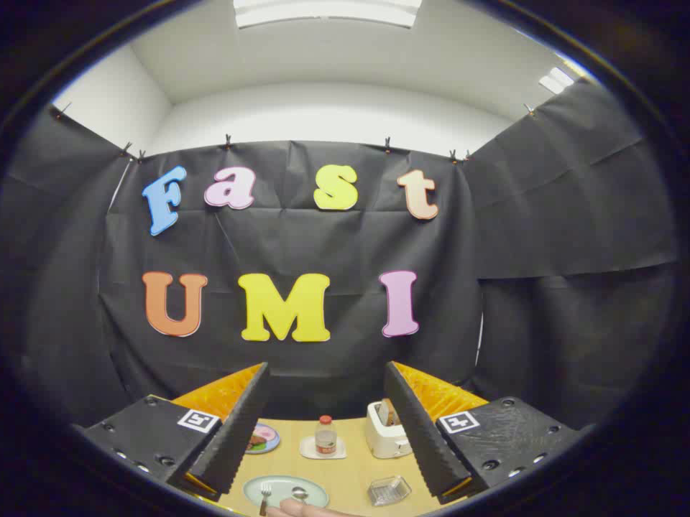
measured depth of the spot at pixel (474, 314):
903 mm
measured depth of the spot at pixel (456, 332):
885 mm
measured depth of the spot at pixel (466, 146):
1245 mm
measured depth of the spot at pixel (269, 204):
909 mm
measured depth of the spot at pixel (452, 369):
846 mm
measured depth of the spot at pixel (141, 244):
734 mm
